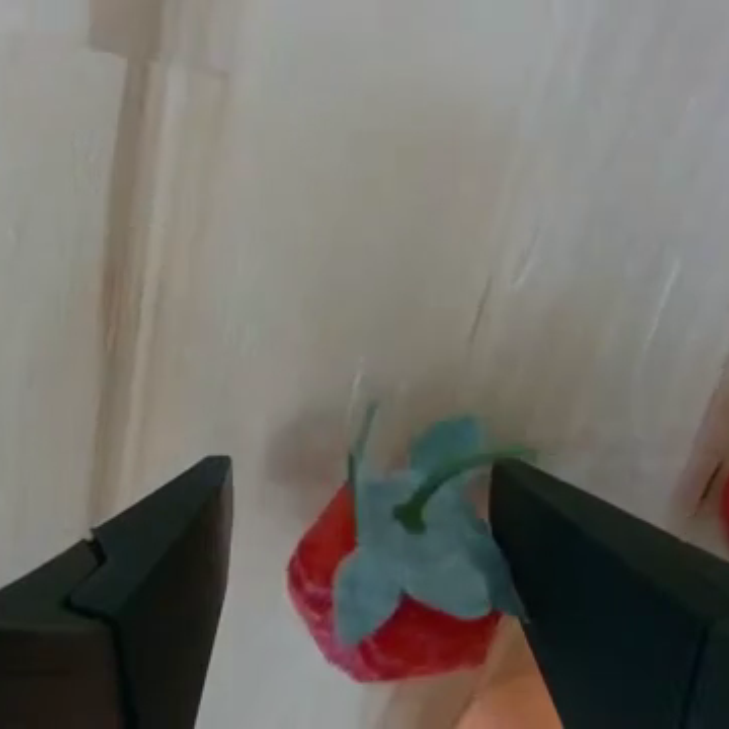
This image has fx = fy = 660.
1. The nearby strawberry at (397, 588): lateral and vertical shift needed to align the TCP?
Approximately 0.4 cm right and 0.9 cm down.
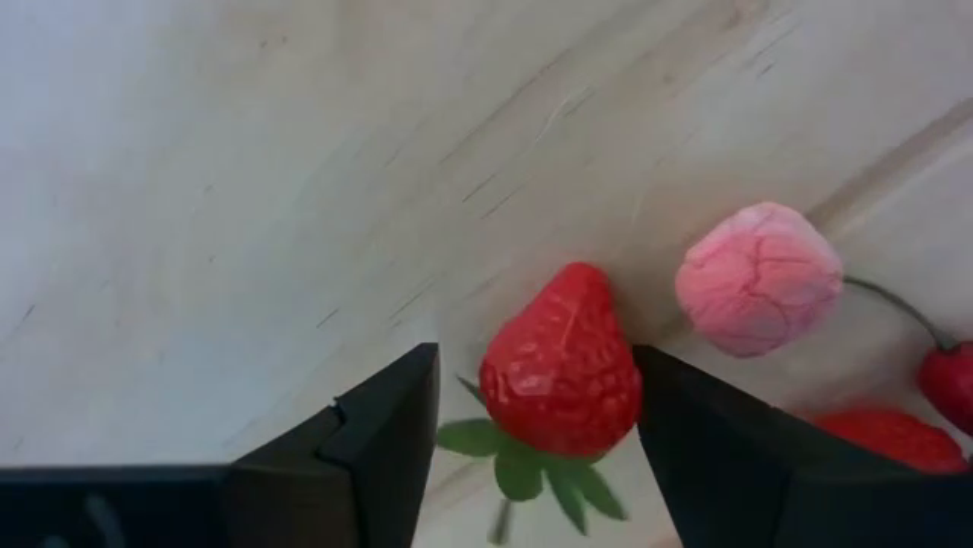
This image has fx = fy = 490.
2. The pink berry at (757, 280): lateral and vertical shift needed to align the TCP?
Approximately 3.8 cm right and 2.5 cm up.
